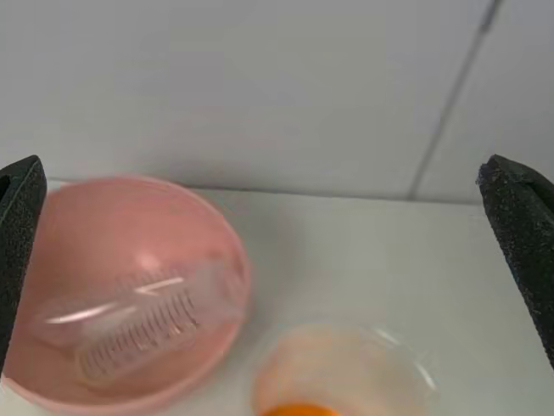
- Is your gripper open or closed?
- My gripper is open, with its fingers spread wide apart.
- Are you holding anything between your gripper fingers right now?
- No, there is nothing gripped between my fingers.
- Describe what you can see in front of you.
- A pink bowl holding a clear plastic piece with graduated markings sits on a pale surface, in front of a plain whitish background with a dark line running down it. Near the bottom edge there is a translucent round container with something bright orange in it. Your two dark gripper fingers show at the left and right edges.
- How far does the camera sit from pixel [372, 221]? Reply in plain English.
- Around 44 centimeters.
